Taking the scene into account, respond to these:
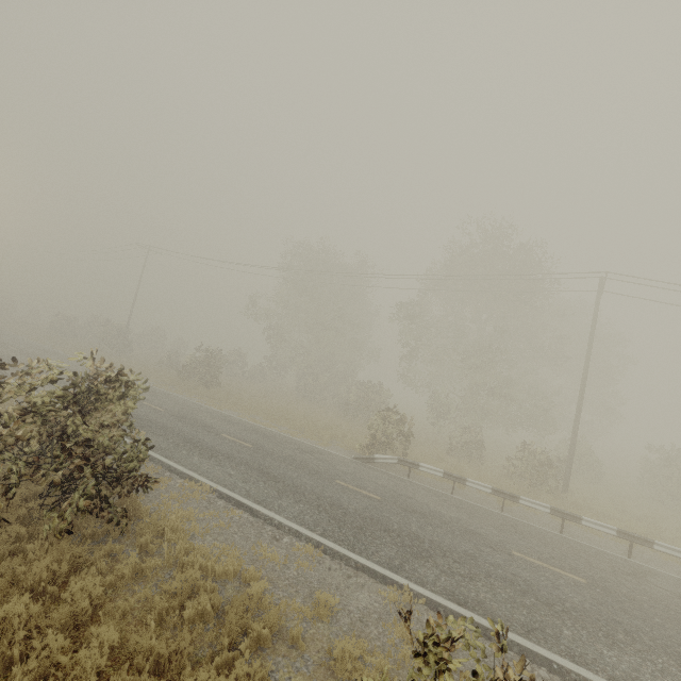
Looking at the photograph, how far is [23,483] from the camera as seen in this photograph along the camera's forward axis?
26.9ft

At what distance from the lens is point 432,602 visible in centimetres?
714

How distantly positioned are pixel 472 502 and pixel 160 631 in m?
11.8

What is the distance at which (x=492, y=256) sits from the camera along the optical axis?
26531 millimetres

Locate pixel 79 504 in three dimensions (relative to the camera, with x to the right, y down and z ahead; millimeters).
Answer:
(-4672, 2940, 6090)

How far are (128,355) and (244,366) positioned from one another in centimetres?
1245

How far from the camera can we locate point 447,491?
14.9 m

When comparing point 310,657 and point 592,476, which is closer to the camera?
point 310,657

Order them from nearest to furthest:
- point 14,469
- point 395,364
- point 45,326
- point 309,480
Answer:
1. point 14,469
2. point 309,480
3. point 45,326
4. point 395,364

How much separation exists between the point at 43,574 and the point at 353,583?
5664mm

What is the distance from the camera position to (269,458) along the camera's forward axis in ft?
44.0

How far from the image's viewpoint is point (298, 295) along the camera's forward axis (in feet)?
103

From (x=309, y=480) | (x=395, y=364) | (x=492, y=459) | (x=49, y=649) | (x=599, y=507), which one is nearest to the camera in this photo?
(x=49, y=649)

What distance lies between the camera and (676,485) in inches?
800

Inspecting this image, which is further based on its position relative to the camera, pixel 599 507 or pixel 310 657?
pixel 599 507

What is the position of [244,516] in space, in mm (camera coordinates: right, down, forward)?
(-2587, 4731, 9148)

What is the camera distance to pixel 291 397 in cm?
2998

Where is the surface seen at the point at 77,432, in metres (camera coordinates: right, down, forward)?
(-6.34, 2.22, 8.20)

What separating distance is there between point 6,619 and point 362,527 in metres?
7.21

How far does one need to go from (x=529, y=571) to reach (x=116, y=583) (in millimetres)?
9530
